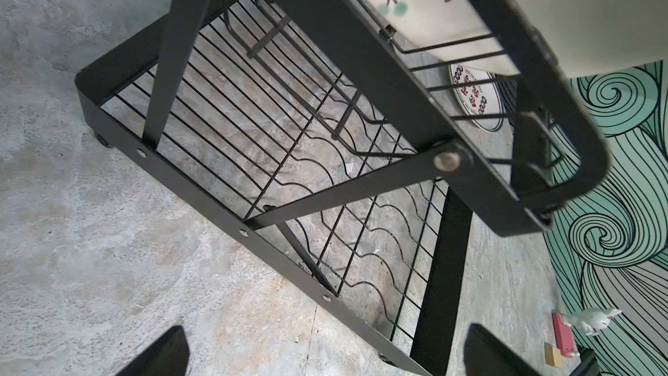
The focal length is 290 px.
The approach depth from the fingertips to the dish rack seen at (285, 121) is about 28.1 centimetres.
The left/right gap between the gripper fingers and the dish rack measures 4.6 centimetres to the left.
